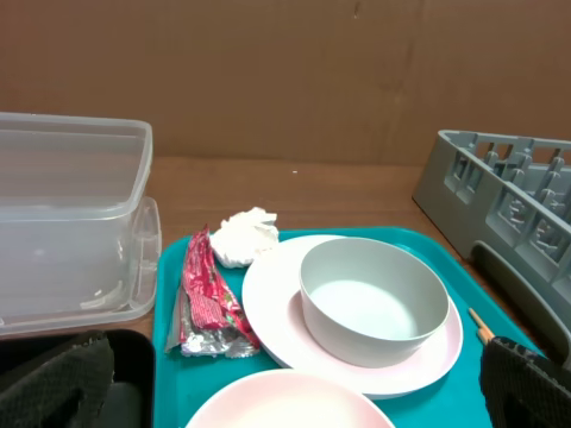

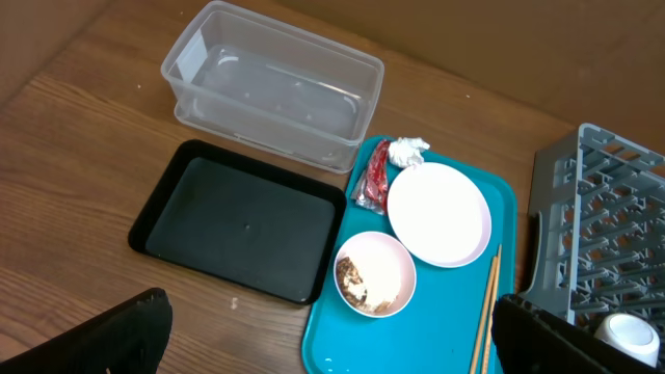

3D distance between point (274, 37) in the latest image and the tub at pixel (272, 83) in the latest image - 81 millimetres.
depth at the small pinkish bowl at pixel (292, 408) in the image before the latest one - 227 millimetres.
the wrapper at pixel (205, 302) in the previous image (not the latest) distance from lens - 298 millimetres.
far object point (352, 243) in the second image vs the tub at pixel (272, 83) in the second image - The tub at pixel (272, 83) in the second image.
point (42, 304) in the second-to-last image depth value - 291 millimetres.
